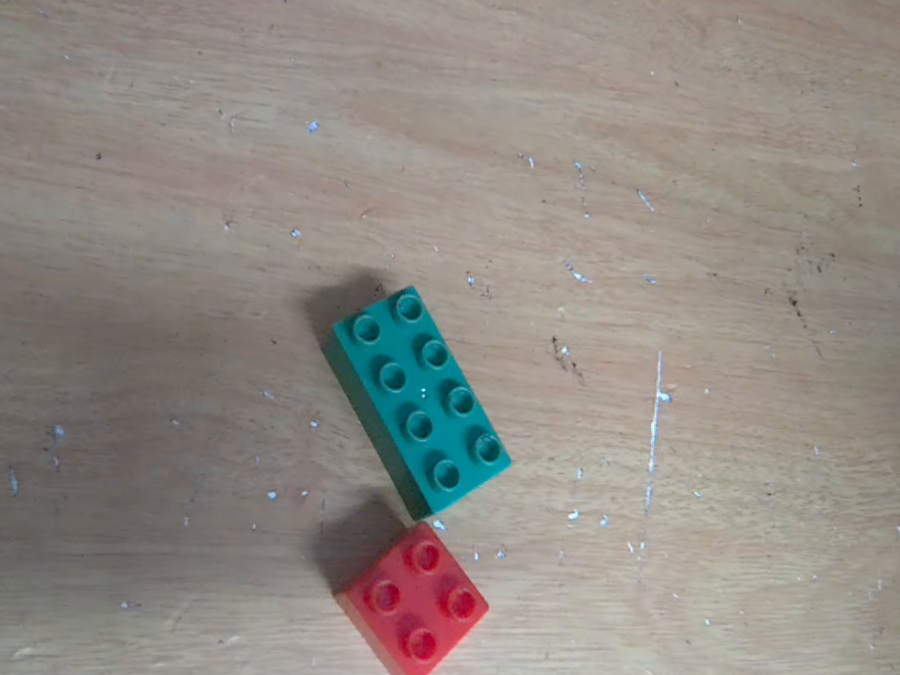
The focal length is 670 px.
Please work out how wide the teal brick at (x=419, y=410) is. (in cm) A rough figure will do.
Something like 4 cm.
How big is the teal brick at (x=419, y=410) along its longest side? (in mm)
Roughly 63 mm.
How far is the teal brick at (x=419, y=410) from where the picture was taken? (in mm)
Close to 208 mm.
